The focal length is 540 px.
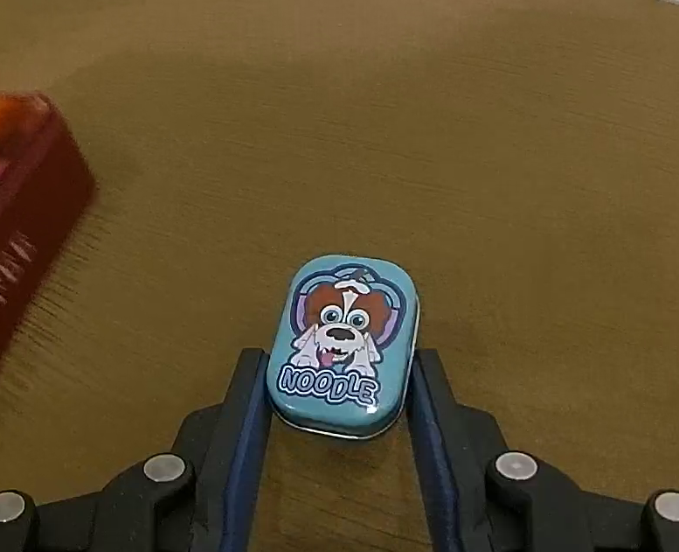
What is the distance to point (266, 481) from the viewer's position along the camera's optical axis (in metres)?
0.151

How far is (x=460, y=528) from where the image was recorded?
0.231 ft

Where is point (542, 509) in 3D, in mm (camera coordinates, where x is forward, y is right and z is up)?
(70, 29, -34)

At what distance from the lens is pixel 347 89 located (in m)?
0.255

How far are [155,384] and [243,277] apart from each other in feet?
0.164

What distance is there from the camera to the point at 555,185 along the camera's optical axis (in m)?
0.205

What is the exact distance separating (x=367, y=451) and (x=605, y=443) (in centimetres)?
7.2

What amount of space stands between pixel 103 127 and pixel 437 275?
7.61 inches

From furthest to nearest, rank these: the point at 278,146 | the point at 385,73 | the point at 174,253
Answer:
the point at 385,73 → the point at 278,146 → the point at 174,253

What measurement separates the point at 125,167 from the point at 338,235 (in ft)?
0.374

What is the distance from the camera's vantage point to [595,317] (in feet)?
0.556

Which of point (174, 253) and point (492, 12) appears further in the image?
point (492, 12)

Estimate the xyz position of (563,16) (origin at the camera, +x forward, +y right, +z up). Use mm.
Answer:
(284, 137, 156)

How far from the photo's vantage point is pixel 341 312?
11.4 centimetres

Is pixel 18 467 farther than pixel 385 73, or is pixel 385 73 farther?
pixel 385 73

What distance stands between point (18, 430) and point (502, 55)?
282 mm

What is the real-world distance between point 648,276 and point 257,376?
147mm

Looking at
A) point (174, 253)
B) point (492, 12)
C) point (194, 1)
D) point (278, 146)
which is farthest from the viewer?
point (194, 1)

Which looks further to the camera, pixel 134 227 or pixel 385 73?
pixel 385 73

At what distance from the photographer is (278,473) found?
0.500 feet

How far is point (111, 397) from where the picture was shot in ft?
0.563

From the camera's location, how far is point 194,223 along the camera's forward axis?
0.214 meters

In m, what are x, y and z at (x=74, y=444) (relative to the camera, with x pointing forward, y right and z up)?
(0.162, -0.089, -0.058)
